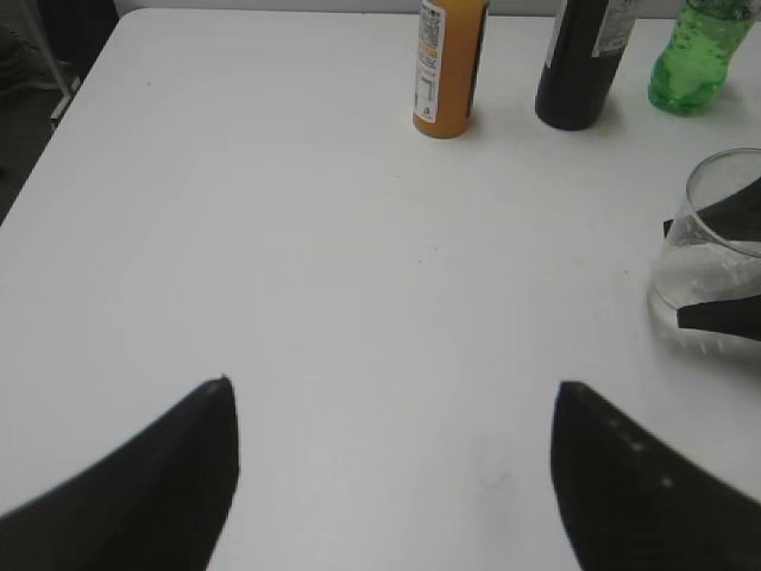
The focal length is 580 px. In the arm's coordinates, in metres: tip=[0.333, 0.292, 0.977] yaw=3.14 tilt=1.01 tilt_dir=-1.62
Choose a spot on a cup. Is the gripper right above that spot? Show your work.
Cup: pixel (721, 256)
Where the gripper would land: below the picture
Error right in the picture ~ 0.185 m
Error up in the picture ~ 0.149 m
Picture right, in the arm's axes = (cos(yaw), sin(yaw)) = (cos(3.14), sin(3.14)) = (-1.000, 0.002)
Picture up, in the arm's axes = (-sin(yaw), cos(yaw)) = (-0.002, -1.000)
Move = error right * picture right + error up * picture up = 0.185 * (-1.000, 0.002) + 0.149 * (-0.002, -1.000) = (-0.185, -0.149) m
Target = tip + move = (0.333, 0.292) + (-0.185, -0.149) = (0.148, 0.143) m
Distance to move = sqrt((-0.185)**2 + (-0.149)**2) = 0.238 m
Lined up (within 0.02 m)? 0.238 >= 0.02, so no
